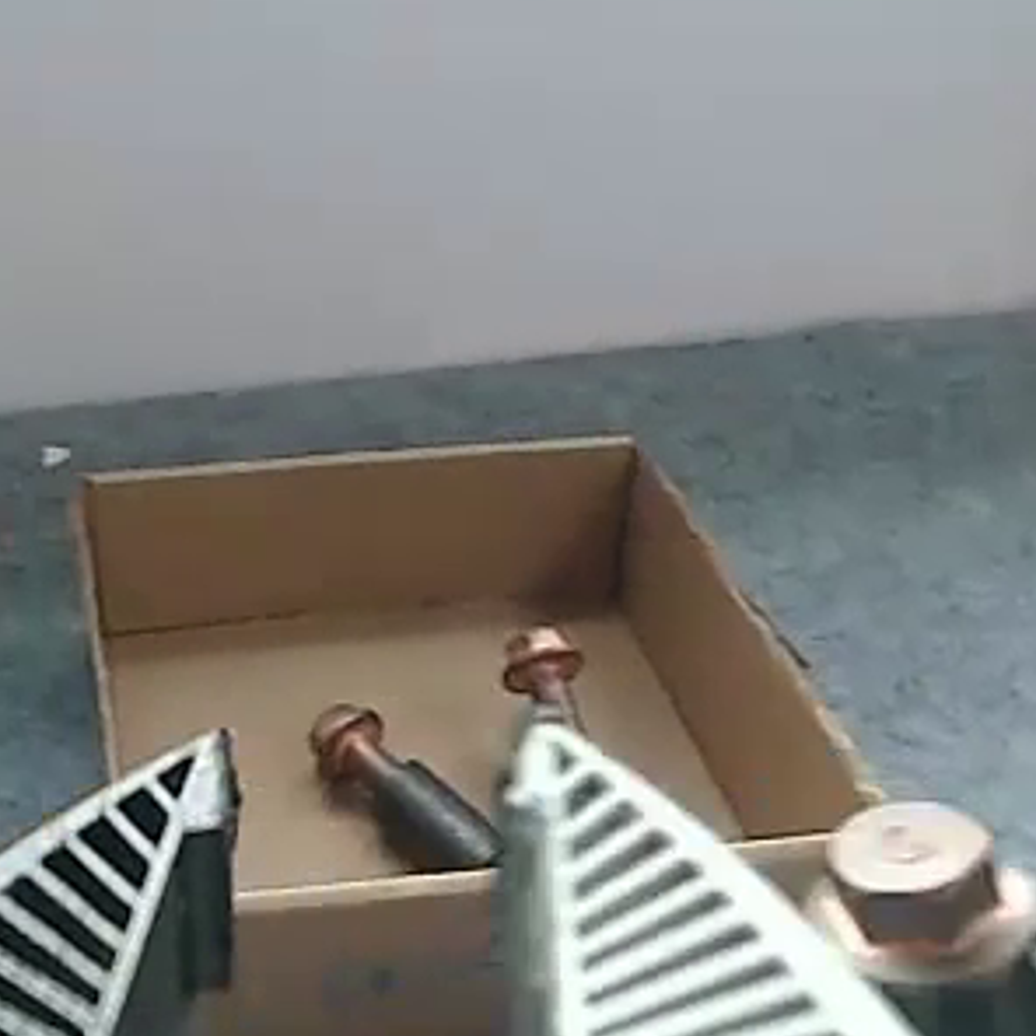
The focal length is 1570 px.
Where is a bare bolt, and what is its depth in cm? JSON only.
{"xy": [908, 862], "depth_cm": 14.6}
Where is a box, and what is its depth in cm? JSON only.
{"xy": [264, 593], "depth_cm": 43.1}
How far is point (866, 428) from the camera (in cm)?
54.0
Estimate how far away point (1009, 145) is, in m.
0.578
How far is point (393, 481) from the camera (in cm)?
42.0
